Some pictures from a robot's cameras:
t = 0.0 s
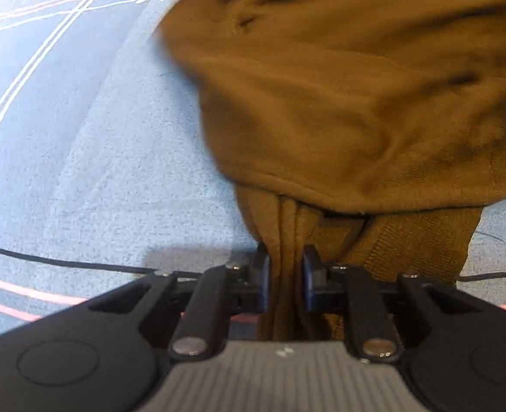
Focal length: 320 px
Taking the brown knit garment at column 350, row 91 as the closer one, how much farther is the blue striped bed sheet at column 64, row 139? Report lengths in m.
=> approximately 0.035 meters
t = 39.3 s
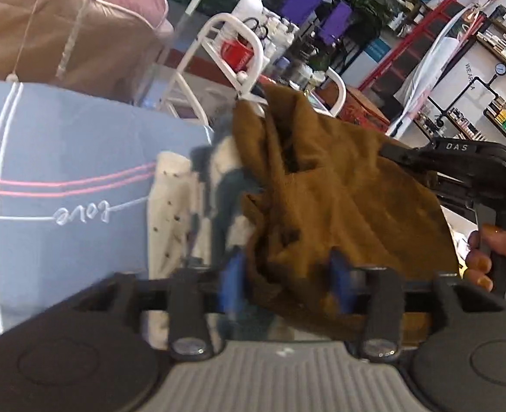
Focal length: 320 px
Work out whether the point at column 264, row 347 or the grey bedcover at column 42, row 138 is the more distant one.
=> the grey bedcover at column 42, row 138
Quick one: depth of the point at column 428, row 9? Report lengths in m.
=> approximately 2.023 meters
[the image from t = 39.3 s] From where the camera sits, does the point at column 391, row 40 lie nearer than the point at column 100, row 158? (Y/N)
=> N
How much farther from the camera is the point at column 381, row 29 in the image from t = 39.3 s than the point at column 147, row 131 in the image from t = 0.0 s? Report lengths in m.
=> 2.186 meters
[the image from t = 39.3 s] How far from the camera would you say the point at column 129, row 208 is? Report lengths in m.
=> approximately 0.307 meters
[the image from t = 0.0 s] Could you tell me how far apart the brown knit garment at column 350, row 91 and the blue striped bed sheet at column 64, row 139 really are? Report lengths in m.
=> approximately 0.190 meters
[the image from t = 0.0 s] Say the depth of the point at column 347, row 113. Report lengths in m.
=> approximately 0.156 meters
